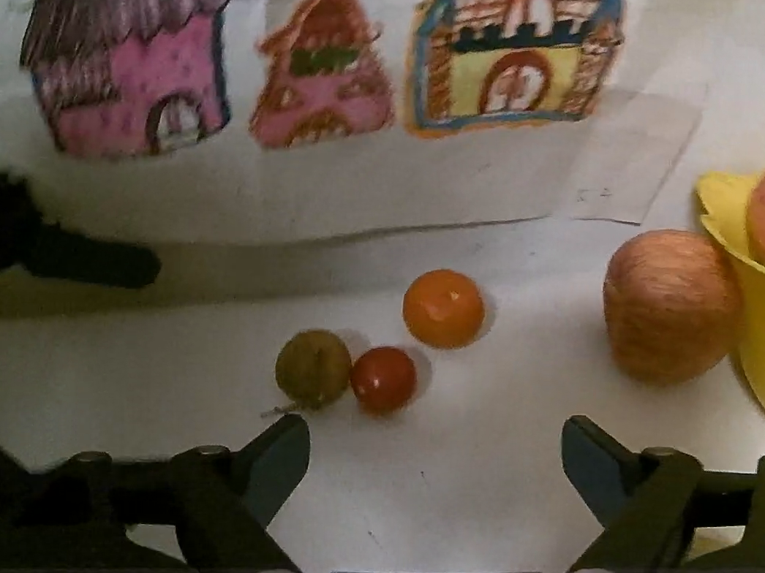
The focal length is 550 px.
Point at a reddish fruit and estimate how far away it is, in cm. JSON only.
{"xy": [382, 373], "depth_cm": 20.0}
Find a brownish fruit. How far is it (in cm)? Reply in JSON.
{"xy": [671, 287], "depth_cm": 20.5}
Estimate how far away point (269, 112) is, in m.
0.172
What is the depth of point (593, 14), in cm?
17.9
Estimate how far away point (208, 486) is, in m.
0.081
